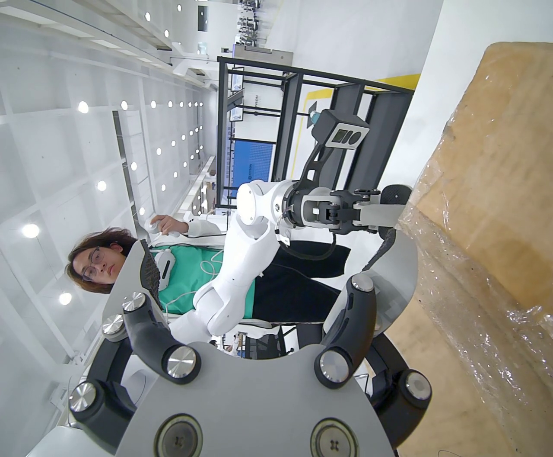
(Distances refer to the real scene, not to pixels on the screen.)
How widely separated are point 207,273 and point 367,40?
2176 mm

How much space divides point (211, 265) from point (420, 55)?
1.609 meters

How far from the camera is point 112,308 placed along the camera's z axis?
8.1 cm

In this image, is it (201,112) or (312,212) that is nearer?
(312,212)

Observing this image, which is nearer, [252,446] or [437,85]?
[252,446]

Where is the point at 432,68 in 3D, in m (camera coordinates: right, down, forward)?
(0.264, -0.247, 0.297)

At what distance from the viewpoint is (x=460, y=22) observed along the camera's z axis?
0.242 m

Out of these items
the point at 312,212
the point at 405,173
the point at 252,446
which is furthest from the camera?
the point at 405,173

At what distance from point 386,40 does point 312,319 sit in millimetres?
1922

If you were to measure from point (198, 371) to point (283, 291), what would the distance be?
0.874m

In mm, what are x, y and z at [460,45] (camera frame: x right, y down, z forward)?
(270, -249, 247)

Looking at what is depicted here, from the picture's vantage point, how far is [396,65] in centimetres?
128.8

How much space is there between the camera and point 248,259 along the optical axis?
41.1 centimetres

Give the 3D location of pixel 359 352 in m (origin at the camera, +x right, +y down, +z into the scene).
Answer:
(0.028, 0.038, 0.060)

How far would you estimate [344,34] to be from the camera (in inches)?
77.31

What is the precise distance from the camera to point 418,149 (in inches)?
13.04

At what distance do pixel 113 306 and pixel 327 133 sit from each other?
242 mm

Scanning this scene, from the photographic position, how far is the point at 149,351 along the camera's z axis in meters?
0.063

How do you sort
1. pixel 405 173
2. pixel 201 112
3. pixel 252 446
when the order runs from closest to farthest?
1. pixel 252 446
2. pixel 405 173
3. pixel 201 112

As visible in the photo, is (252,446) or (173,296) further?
(173,296)

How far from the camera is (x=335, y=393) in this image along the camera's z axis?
0.173 feet

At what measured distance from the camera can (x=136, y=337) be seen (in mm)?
68

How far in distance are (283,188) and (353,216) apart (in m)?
0.124
